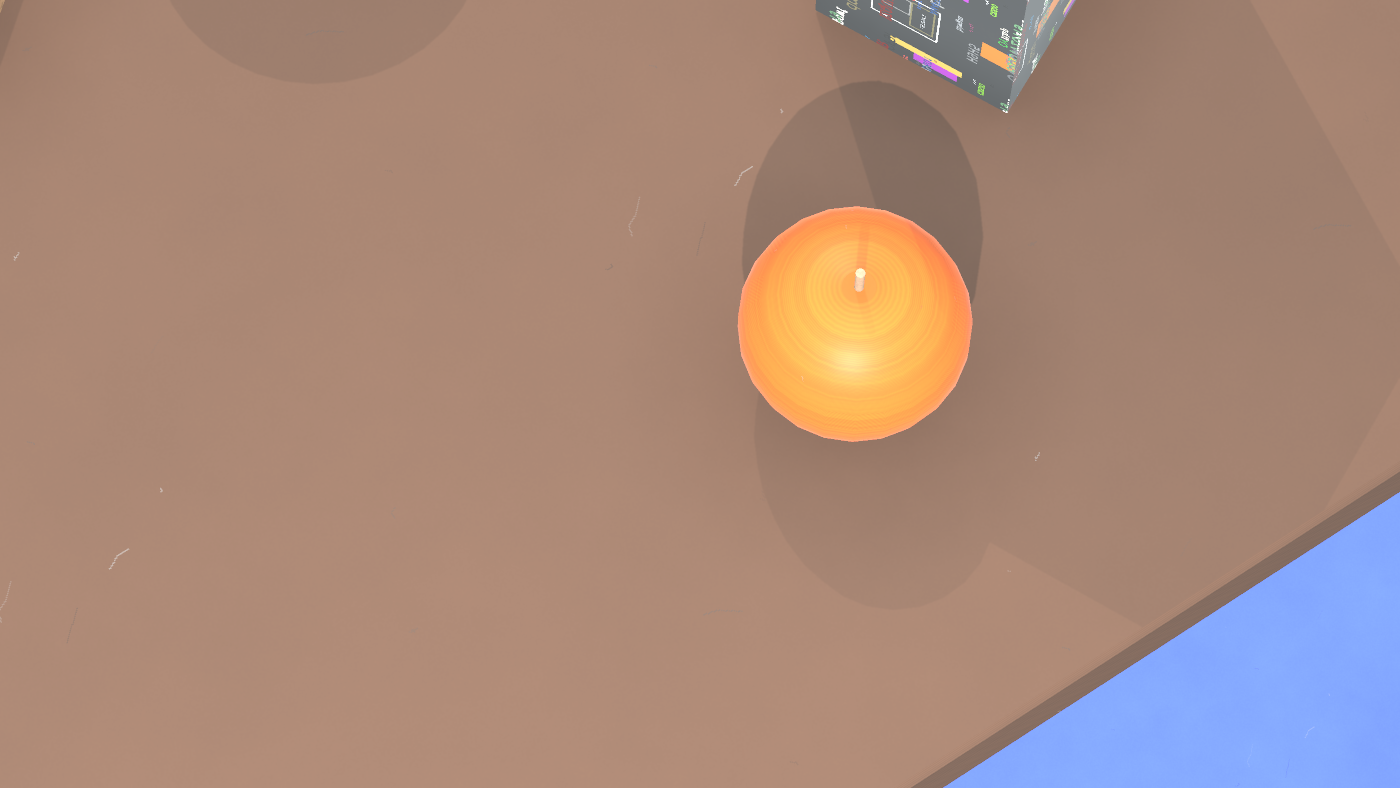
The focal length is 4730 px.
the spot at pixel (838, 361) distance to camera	1.20 metres.
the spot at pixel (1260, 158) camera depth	1.28 metres.
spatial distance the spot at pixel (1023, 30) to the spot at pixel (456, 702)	0.23 metres.
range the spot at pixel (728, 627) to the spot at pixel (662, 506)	0.04 metres.
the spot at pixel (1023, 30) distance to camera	1.23 metres.
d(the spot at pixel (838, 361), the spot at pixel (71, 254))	0.22 metres.
